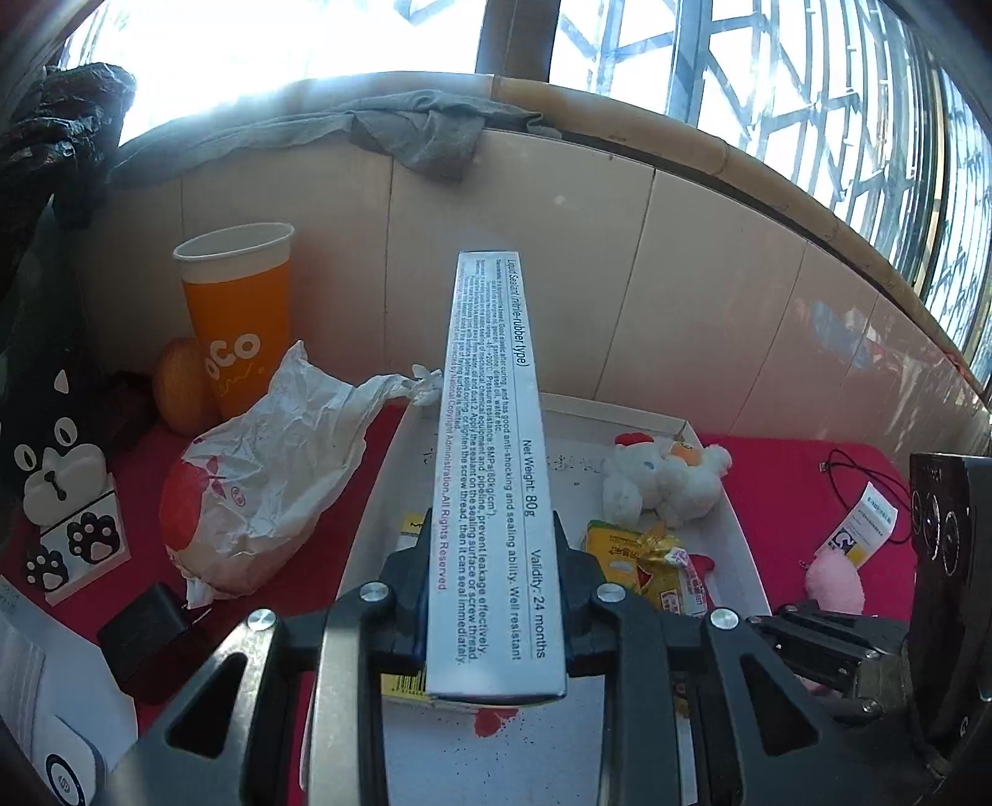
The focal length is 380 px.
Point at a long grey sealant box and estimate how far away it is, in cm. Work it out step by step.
Location: (489, 470)
Edge pixels: (435, 477), (548, 477)
Apparent size = 548 − 435 = 113 px
Real size ≈ 2.8 cm
Distance from the camera = focal length × real size / apparent size = 380 × 2.8 / 113 = 9.4 cm
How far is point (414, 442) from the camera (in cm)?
29.9
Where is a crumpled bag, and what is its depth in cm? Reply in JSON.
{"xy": [272, 470], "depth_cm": 15.6}
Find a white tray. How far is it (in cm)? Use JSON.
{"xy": [727, 517], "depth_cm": 24.5}
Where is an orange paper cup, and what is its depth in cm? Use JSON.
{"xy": [239, 309], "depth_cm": 19.1}
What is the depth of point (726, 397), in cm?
36.9
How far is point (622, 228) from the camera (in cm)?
26.3
